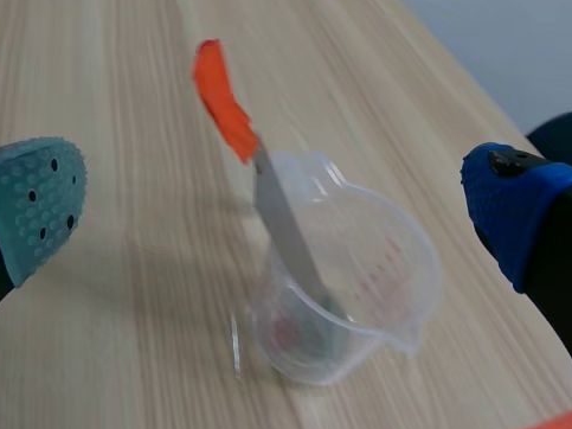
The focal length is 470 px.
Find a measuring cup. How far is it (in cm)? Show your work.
Position in the image: (376, 260)
Edge pixels: (334, 380), (359, 188)
Apparent size = √((359 - 334)² + (380 - 188)²) = 194 px
Physical size ≈ 11.2 cm
Depth = focal length × physical size / apparent size = 470 × 11.2 / 194 = 27.1 cm
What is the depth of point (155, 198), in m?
0.325
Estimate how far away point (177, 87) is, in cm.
42.2
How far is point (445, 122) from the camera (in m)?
0.543
